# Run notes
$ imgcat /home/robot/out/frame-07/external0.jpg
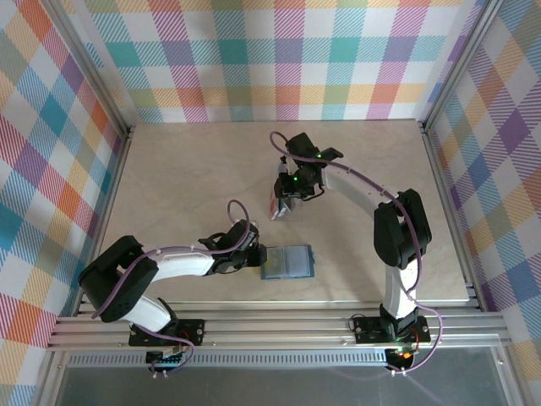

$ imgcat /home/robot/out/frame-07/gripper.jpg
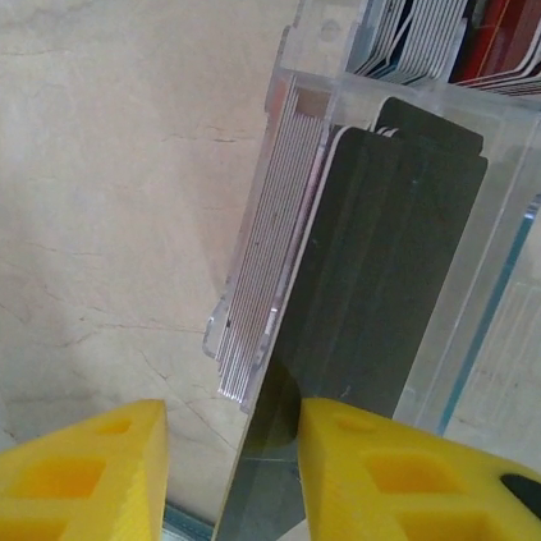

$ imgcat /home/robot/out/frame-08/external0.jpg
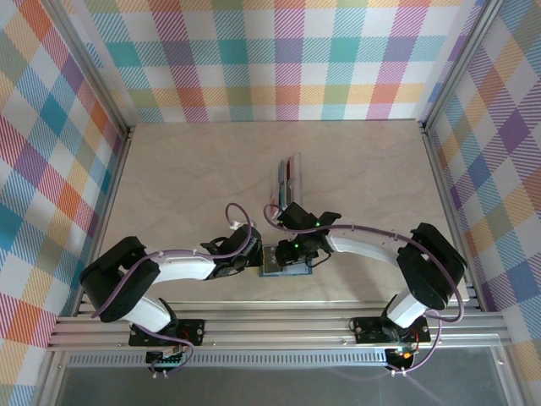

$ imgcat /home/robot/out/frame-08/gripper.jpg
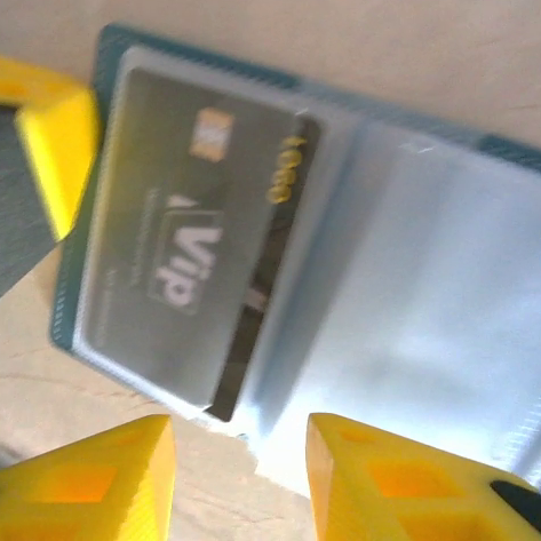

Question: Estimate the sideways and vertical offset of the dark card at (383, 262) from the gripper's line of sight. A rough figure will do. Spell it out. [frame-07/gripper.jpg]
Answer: Right by three centimetres / up by three centimetres.

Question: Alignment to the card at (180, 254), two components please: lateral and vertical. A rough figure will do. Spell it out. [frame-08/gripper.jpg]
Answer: Left by two centimetres / up by two centimetres.

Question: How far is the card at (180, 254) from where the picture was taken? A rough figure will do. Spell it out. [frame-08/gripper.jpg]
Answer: Twelve centimetres.

